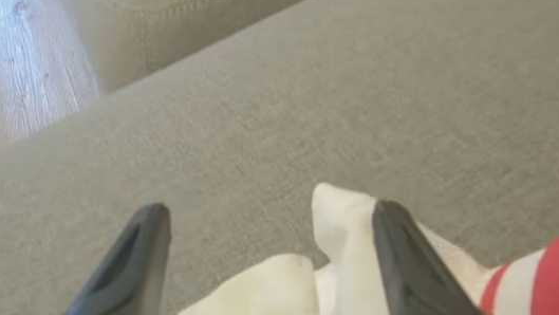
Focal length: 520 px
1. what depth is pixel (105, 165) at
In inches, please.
8.9 in.
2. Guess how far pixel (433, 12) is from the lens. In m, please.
0.250 m.
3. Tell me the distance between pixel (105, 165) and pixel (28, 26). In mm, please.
1196 mm.
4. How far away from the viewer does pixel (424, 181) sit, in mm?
173 mm.
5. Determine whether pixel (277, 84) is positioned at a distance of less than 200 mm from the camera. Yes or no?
No.
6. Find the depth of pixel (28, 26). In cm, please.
124.6 cm.
